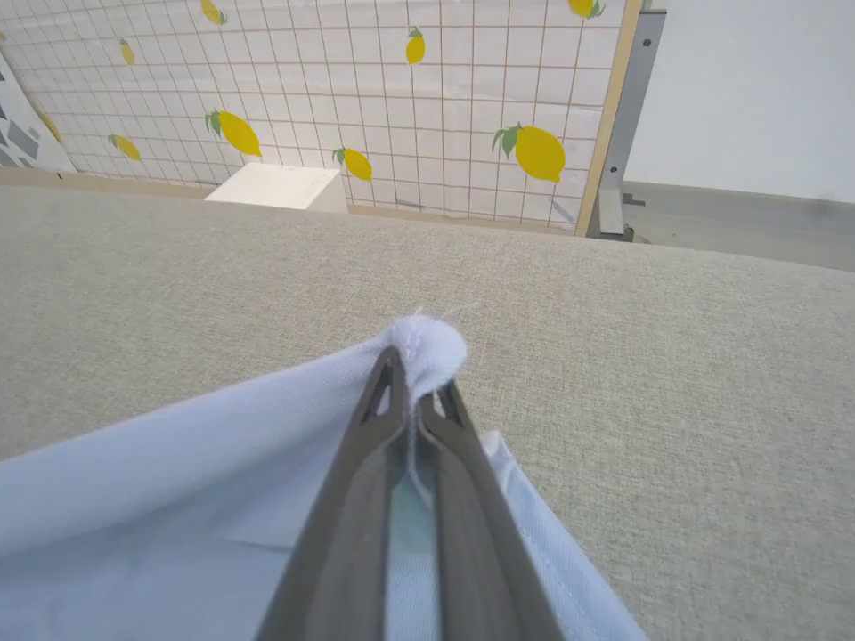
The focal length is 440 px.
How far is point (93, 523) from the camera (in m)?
0.152
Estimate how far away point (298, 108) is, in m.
0.763
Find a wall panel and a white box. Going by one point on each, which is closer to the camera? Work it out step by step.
Wall panel: pixel (394, 99), depth: about 69.4 cm
White box: pixel (274, 188), depth: about 81.2 cm
Depths: 69.4 < 81.2
Closer to the camera: wall panel
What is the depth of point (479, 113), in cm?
66.1
